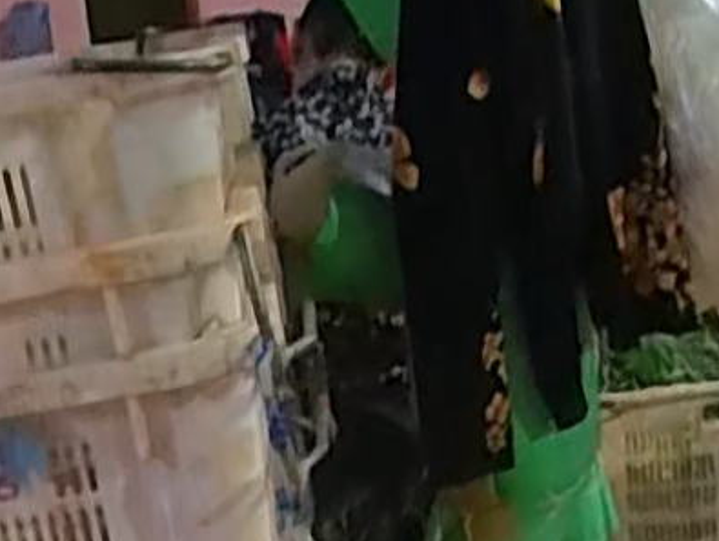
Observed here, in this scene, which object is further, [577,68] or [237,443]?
[577,68]

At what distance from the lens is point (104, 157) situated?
857 millimetres

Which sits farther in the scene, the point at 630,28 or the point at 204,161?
the point at 630,28

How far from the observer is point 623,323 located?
116.4cm

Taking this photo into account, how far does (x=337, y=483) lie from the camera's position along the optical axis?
1.574m

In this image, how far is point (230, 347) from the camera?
886 mm

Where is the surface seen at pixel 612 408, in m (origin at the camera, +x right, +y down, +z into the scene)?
(0.396, 0.217, 2.059)

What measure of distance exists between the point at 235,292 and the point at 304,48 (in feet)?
4.318

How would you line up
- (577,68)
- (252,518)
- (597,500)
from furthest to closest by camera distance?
(597,500) > (577,68) > (252,518)

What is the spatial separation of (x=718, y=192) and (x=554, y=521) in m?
0.369

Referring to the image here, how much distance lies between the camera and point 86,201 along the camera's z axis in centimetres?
88.3

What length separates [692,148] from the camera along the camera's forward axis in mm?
1148

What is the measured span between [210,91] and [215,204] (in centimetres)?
7.7

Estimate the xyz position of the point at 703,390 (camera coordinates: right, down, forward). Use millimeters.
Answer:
(542, 190, 2078)

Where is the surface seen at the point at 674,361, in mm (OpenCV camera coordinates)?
(608, 176, 2544)

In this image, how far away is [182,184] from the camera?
34.55 inches

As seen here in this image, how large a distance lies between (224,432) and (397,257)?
46.8 centimetres

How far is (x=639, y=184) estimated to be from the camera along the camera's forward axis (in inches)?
45.76

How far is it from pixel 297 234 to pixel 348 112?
686mm

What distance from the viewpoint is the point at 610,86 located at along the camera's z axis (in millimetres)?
1144

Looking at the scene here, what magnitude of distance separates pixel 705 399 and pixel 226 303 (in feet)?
4.338

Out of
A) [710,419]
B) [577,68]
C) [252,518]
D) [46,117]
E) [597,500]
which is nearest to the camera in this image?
[46,117]

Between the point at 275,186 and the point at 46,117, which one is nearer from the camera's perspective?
the point at 46,117
